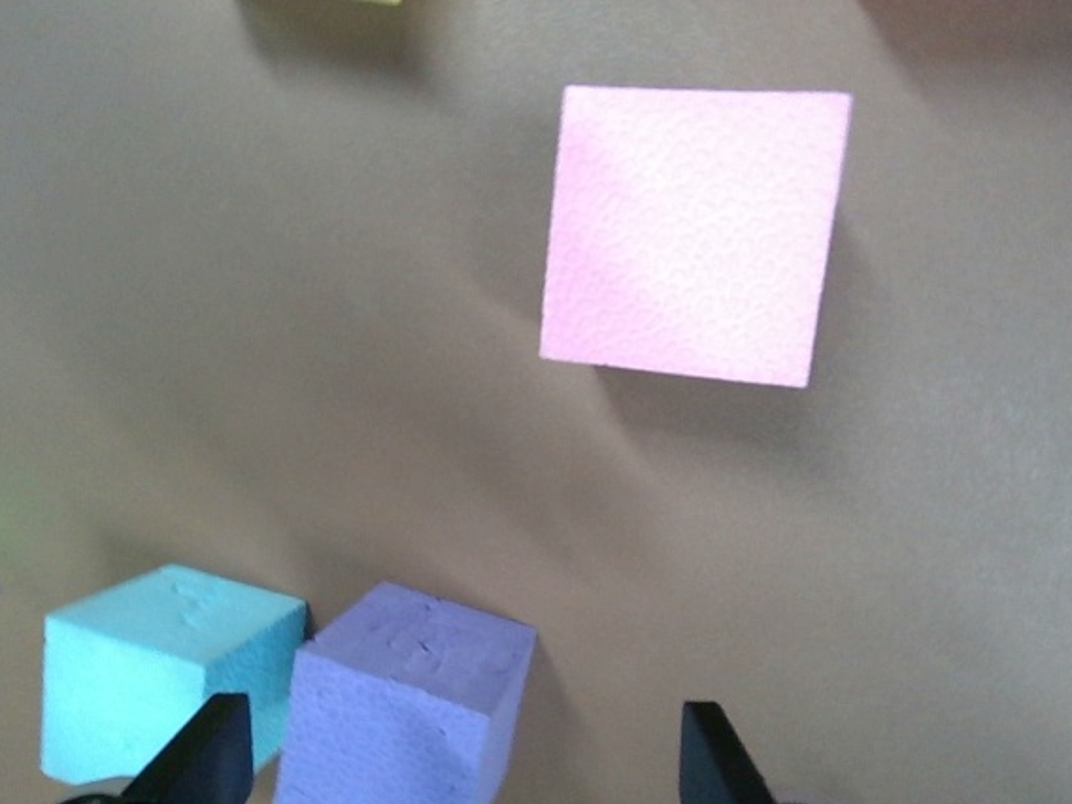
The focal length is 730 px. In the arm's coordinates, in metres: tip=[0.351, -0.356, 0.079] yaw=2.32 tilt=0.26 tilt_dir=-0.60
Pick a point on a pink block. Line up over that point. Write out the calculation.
Pink block: pixel (693, 197)
Spot straight below the gripper: (549, 608)
Offset right in the picture ≈ 0.047 m
Offset up in the picture ≈ 0.118 m
Picture right, in the arm's axes = (cos(yaw), sin(yaw)) = (cos(2.32), sin(2.32)) = (-0.681, 0.732)
Picture up, in the arm's axes = (-sin(yaw), cos(yaw)) = (-0.732, -0.681)
Move = offset right × picture right + offset up × picture up = 0.047 × (-0.681, 0.732) + 0.118 × (-0.732, -0.681) = (-0.118, -0.046) m
Goal = tip + move = (0.351, -0.356) + (-0.118, -0.046) = (0.233, -0.402) m
Length of the move = √((-0.118)² + (-0.046)²) = 0.127 m
Lined up before moving (within 0.02 m)? 0.127 ≥ 0.02, so no
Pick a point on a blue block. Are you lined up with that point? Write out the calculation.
Blue block: pixel (404, 697)
Spot straight below the gripper: (549, 608)
Offset right in the picture ≈ -0.027 m
Offset up in the picture ≈ -0.006 m
Picture right, in the arm's axes = (cos(yaw), sin(yaw)) = (cos(2.32), sin(2.32)) = (-0.681, 0.732)
Picture up, in the arm's axes = (-sin(yaw), cos(yaw)) = (-0.732, -0.681)
Move = offset right × picture right + offset up × picture up = -0.027 × (-0.681, 0.732) + (-0.006) × (-0.732, -0.681) = (0.023, -0.016) m
Goal = tip + move = (0.351, -0.356) + (0.023, -0.016) = (0.374, -0.372) m
Length of the move = √(0.023² + (-0.016)²) = 0.028 m
Lined up (within 0.02 m)? 0.028 ≥ 0.02, so no
